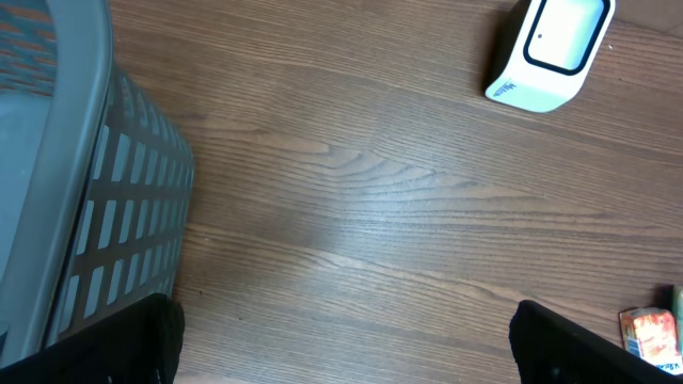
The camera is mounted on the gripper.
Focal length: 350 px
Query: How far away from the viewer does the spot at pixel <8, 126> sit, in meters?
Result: About 0.360 m from the camera.
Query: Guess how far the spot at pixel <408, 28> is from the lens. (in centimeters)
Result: Depth: 42.5 cm.
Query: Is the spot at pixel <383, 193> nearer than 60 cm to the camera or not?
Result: Yes
